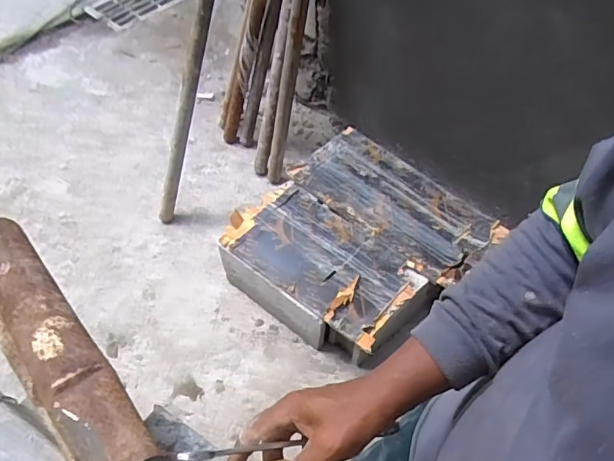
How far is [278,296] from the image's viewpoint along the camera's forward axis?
1386 millimetres

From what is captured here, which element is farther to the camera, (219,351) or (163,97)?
(163,97)

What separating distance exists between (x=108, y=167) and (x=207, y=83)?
0.592 metres

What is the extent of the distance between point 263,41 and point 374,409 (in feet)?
5.489

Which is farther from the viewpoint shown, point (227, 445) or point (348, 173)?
point (348, 173)

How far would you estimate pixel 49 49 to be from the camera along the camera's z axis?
2479 millimetres

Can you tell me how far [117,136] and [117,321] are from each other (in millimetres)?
895

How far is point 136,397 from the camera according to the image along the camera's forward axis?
137.9cm

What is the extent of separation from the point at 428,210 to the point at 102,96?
1.515 meters

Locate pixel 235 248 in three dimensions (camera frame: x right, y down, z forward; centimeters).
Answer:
(-19.9, 5.9, 142.8)

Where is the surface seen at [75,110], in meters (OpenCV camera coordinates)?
(-0.940, -0.471, 2.203)

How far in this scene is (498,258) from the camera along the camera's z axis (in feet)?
1.315

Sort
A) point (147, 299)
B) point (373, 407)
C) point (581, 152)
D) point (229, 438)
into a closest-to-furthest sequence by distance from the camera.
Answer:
1. point (373, 407)
2. point (229, 438)
3. point (581, 152)
4. point (147, 299)

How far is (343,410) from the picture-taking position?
382 millimetres

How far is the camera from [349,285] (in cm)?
134.5

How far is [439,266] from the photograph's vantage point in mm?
1383

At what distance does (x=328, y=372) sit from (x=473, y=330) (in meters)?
1.080

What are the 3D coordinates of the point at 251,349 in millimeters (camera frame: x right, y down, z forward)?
(-162, 362, 1465)

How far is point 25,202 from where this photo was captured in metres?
1.897

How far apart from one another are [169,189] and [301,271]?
59.7 centimetres

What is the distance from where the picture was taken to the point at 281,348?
4.828ft

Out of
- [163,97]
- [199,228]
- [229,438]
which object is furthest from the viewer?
[163,97]

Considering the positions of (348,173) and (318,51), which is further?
(318,51)
